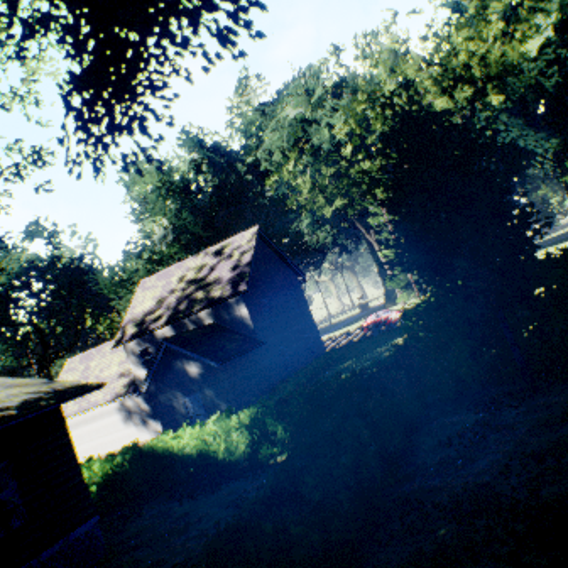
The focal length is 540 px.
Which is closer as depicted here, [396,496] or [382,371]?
[396,496]

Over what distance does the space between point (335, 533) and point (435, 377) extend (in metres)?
8.56

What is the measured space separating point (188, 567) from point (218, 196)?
68.8 meters

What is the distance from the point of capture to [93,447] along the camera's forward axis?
4101 cm

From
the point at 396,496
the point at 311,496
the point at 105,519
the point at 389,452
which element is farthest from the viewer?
the point at 105,519

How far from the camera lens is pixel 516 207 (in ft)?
49.9

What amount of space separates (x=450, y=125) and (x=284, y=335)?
25752mm

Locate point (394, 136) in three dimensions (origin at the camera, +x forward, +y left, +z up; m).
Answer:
(14.59, -3.08, 4.10)

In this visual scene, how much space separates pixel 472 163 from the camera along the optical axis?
14.4 metres

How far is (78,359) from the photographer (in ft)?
154

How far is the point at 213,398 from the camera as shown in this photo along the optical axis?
30.7 m

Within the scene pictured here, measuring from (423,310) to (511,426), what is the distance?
4.79m

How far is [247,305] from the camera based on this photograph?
116ft

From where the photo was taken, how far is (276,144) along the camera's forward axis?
7421 centimetres

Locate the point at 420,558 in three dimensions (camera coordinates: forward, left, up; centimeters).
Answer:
(879, -217, -433)

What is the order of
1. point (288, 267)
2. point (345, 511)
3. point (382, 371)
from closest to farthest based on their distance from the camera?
point (345, 511) < point (382, 371) < point (288, 267)

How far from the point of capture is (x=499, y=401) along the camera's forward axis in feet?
48.5

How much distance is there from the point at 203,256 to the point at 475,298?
29.4m

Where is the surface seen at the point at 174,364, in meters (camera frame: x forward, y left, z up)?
(31.51, 6.15, -4.50)

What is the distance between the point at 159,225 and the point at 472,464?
209 ft

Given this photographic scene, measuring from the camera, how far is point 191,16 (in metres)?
12.3

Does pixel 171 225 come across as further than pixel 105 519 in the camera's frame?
Yes

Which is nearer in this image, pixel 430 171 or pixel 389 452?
pixel 389 452
